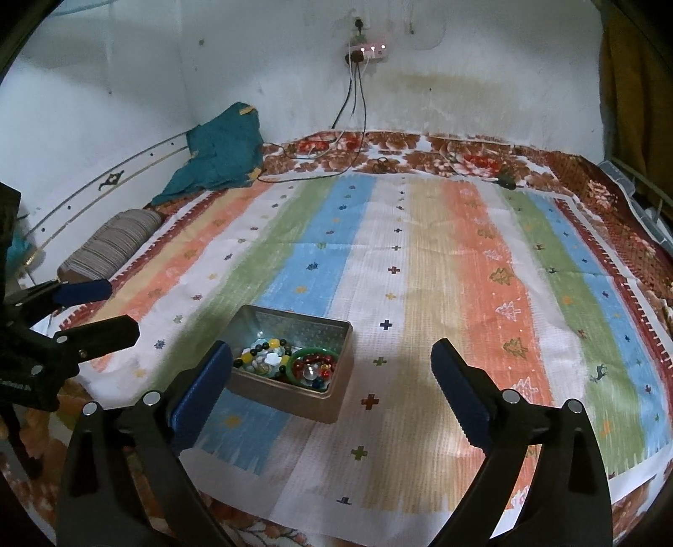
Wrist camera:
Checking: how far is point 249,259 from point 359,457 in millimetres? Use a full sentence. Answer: distance from point 249,259 to point 359,457 is roughly 402 millimeters
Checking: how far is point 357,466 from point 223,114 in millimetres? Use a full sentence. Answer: distance from point 357,466 to point 223,114 is roughly 1416 millimeters
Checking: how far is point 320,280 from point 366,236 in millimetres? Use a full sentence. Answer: distance from point 320,280 to point 366,236 is roughly 144 millimeters
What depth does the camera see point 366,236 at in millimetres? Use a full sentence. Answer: The distance between the camera and point 366,236 comes out to 505 millimeters.
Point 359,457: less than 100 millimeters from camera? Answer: No.
